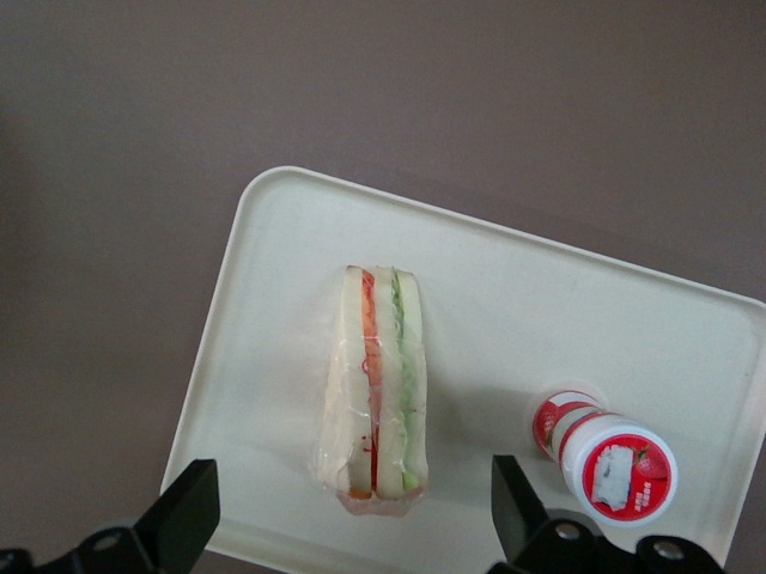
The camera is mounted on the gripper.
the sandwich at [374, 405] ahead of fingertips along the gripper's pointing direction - 0.068 meters
